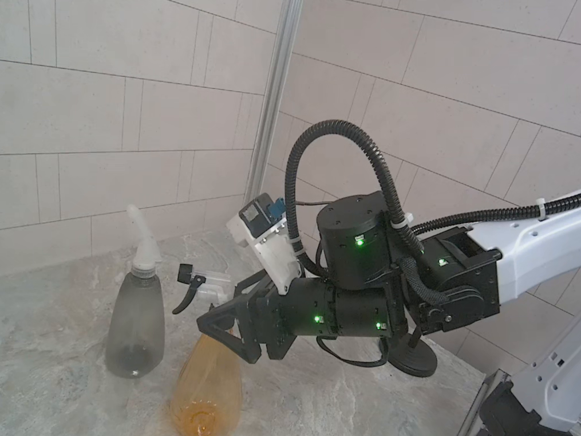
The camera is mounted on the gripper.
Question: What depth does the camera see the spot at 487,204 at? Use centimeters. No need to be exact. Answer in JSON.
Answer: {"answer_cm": 75}

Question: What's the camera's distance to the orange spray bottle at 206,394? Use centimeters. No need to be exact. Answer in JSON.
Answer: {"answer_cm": 45}

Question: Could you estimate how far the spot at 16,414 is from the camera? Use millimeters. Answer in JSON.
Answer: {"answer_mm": 412}

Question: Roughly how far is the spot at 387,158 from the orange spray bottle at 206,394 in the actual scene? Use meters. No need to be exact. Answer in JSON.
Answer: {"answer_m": 0.60}

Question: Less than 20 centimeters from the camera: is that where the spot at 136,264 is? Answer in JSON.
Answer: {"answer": false}

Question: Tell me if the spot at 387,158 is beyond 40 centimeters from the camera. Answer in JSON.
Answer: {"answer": true}

